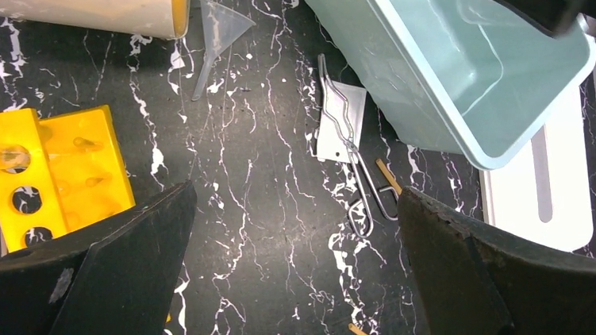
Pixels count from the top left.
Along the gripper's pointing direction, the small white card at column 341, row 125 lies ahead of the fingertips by 21.6 cm.
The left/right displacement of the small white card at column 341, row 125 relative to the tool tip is 5.5 cm to the right.
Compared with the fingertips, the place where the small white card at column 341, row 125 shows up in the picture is higher.
